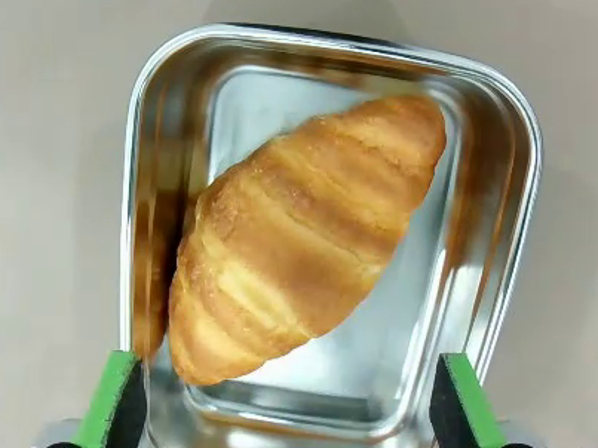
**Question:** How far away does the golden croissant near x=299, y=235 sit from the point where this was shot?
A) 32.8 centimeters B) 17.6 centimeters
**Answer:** B

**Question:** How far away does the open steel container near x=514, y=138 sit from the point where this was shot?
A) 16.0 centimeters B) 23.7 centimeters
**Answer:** A

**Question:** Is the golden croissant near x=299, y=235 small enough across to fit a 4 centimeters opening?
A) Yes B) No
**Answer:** B

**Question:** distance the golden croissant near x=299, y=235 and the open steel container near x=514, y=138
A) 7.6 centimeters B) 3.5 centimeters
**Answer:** A

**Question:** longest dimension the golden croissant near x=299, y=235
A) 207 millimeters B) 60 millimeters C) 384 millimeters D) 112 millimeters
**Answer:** D

